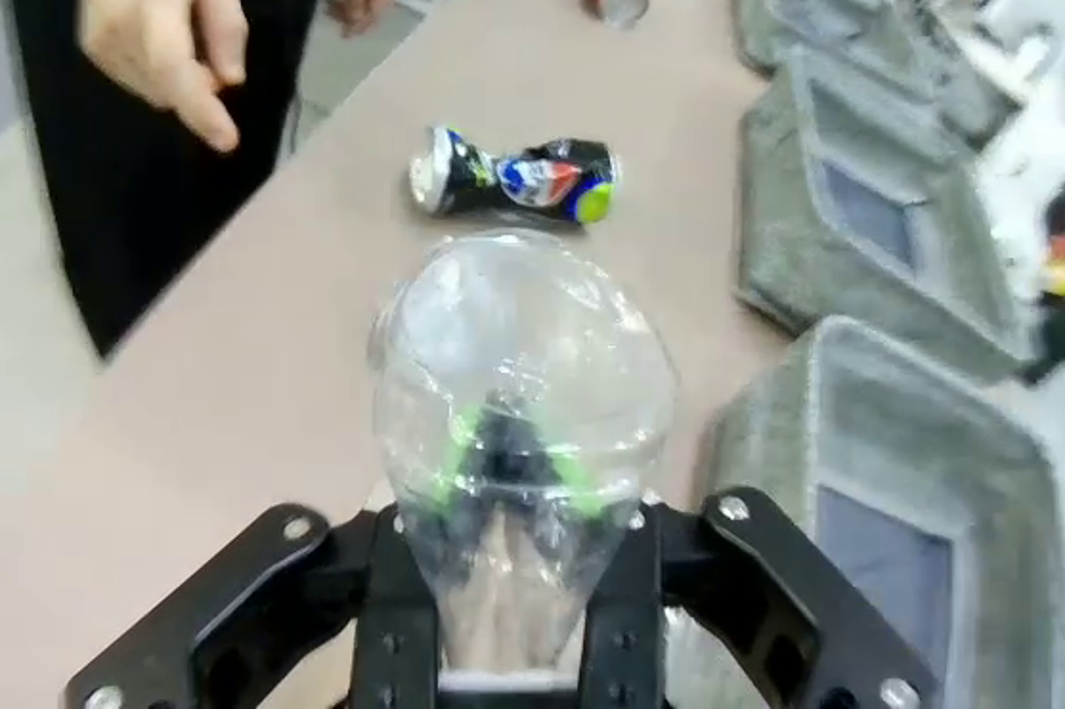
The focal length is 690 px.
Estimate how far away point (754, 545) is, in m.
0.10
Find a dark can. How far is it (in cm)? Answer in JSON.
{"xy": [563, 178], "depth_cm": 39.0}
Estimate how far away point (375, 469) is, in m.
0.30
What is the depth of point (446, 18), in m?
0.56
